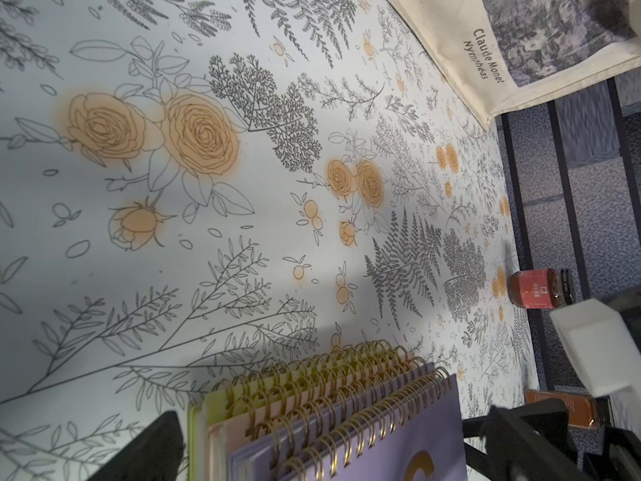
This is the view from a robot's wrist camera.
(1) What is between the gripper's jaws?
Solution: A stack of spiral-bound notebooks sits between the gripper's dark fingertips.
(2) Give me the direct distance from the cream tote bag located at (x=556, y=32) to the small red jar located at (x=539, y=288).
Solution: 33.7 centimetres.
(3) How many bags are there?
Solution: There is one bag in view.
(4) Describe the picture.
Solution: A gripper's dark fingertips are around pastel spiral-bound notebooks on a white tablecloth with orange flowers and grey leaves, with a cream printed bag, a red-labelled jar and part of a white and black device nearby.
